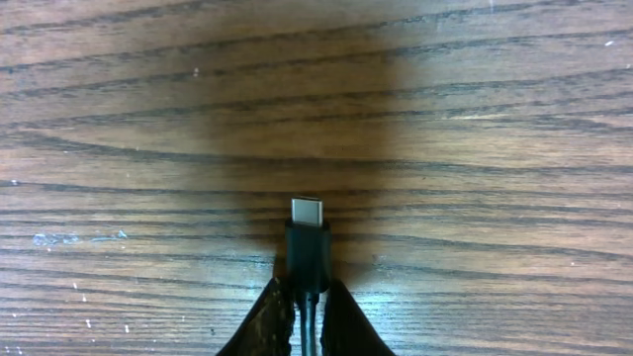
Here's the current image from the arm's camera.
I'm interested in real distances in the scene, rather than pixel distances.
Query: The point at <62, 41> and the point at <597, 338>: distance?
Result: ~17.2 centimetres
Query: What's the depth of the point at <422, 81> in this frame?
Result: The camera is 7.5 centimetres from the point at <422, 81>.
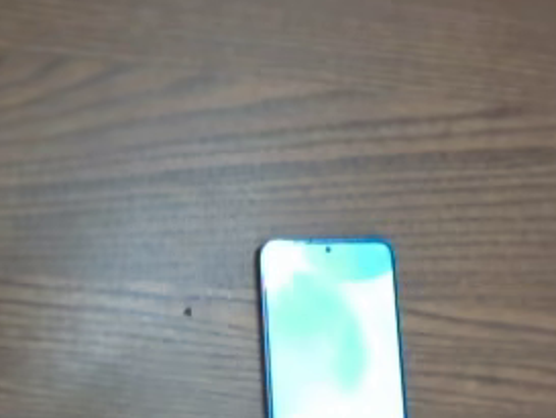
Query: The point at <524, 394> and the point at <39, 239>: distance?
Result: ~28.1 centimetres
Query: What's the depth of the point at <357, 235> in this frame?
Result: The camera is 38.5 centimetres from the point at <357, 235>.
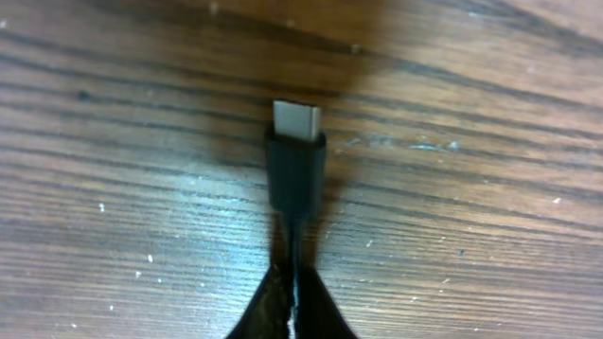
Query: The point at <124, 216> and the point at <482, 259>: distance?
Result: ~10.5 centimetres
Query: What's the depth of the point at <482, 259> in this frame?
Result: The camera is 9.6 centimetres from the point at <482, 259>.
